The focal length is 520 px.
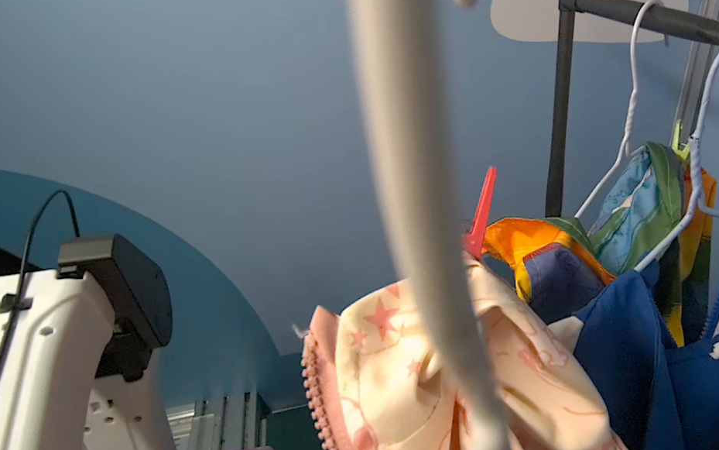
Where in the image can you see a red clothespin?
(480,212)

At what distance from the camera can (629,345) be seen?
0.30 m

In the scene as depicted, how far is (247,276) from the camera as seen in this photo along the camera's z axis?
32.12 inches

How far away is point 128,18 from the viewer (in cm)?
68.4

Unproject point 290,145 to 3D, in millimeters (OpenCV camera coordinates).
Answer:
(-81, -95, 748)

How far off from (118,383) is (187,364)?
44.9cm

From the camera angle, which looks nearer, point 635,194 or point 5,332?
point 5,332

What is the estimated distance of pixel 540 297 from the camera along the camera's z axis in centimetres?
37.5

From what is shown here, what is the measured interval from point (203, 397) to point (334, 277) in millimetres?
283

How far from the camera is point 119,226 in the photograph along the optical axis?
774 mm

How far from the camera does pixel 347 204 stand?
0.79 meters

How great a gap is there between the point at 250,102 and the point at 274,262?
211 mm

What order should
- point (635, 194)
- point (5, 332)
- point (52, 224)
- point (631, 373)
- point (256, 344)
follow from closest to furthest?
point (631, 373), point (5, 332), point (635, 194), point (52, 224), point (256, 344)

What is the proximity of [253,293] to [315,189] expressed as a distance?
177mm

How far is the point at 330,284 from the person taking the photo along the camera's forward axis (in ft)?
2.73

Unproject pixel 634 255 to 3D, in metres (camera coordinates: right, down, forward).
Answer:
(0.229, 0.023, 0.395)

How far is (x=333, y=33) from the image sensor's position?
27.59 inches

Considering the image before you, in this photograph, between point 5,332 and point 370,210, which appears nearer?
point 5,332
